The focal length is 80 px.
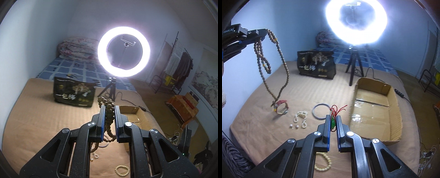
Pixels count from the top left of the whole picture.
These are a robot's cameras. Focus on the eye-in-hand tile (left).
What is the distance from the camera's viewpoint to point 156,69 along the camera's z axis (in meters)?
2.10

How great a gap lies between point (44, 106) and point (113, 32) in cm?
50.2

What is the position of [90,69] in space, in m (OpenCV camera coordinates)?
(-0.215, -0.193, 0.962)

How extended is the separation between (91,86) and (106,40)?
24.2cm

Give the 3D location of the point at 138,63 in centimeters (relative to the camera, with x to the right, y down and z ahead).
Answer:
(15.3, -11.5, 40.2)

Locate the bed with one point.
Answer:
(34, 116)

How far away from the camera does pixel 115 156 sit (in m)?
0.27

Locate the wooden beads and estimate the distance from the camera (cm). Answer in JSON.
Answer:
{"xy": [108, 109], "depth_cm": 11.9}

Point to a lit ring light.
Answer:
(124, 51)

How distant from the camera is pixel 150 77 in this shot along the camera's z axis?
2.22 m

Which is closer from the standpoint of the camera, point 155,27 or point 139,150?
point 139,150

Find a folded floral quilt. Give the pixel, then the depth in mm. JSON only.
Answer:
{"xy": [78, 48], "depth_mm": 976}

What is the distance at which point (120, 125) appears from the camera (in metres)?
0.08

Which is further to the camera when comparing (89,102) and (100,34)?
(100,34)

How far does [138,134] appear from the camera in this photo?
62 millimetres

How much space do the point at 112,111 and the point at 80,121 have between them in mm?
324

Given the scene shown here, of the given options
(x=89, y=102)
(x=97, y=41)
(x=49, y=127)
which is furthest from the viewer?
(x=97, y=41)

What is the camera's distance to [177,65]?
1.65 meters

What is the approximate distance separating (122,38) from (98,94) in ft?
1.35

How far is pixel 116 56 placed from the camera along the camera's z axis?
0.40 metres

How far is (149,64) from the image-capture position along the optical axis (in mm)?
1972

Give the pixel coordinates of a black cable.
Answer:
(130,102)

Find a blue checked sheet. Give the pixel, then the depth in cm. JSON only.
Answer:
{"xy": [76, 71], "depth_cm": 80.9}
